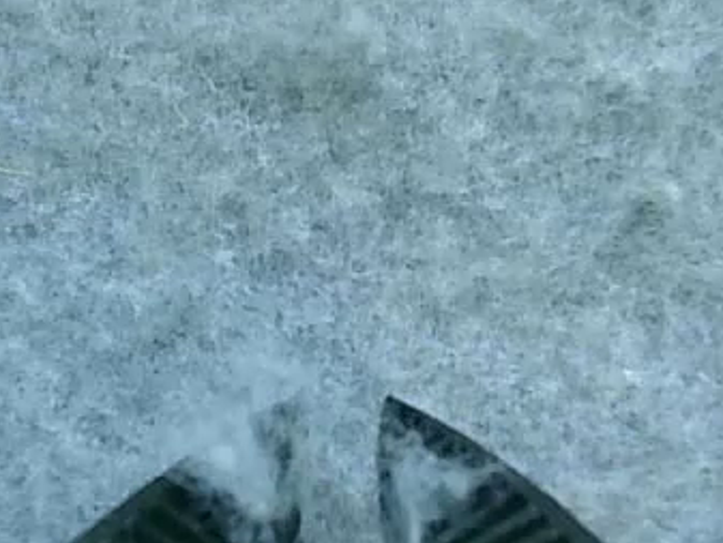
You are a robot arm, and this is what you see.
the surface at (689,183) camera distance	13.5 centimetres.
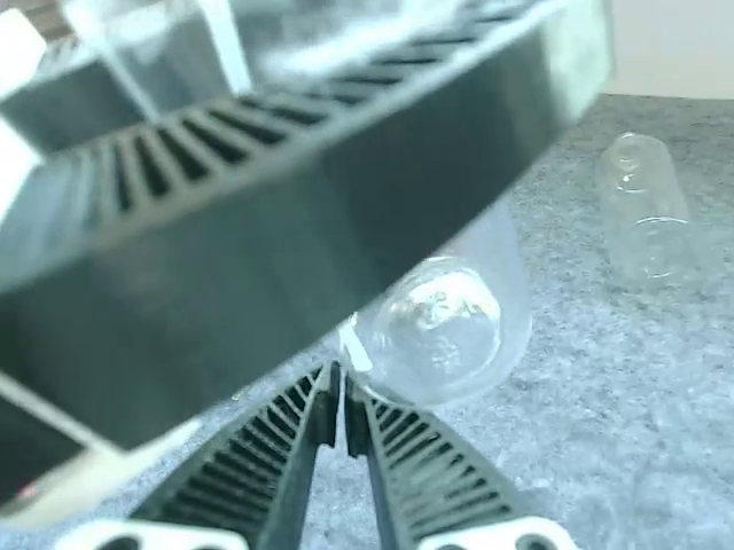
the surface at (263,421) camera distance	10.0 centimetres.
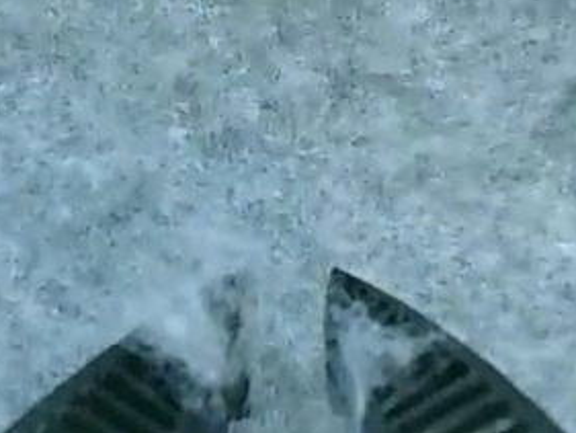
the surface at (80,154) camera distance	13.7 centimetres.
